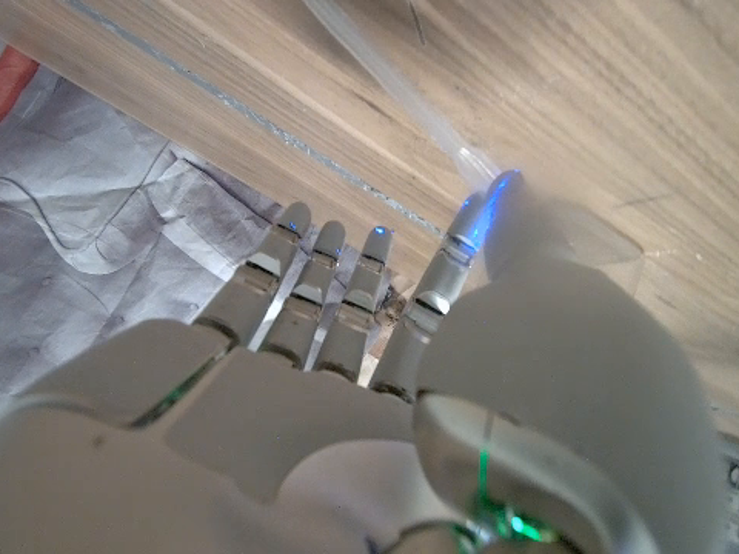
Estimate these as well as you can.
Query: From this vantage point, how far off is the point at (x=679, y=228)?
Result: 213 millimeters.
Query: What's the range from the camera to the thin translucent plastic pipette at pixel (x=377, y=76)?
Result: 210 millimeters.
Query: The point at (x=652, y=214) or the point at (x=290, y=188): which one is farther away from the camera?
Result: The point at (x=290, y=188).
Query: Report the depth difference of the point at (x=305, y=153) with respect to the point at (x=450, y=57).
Result: 176 millimeters.
Query: Can you tell how far the point at (x=203, y=294) is from the camera?
Result: 542 millimeters.
Query: How far is the point at (x=203, y=294) located from the thin translucent plastic pipette at pixel (x=377, y=76)?
Result: 451 millimeters.
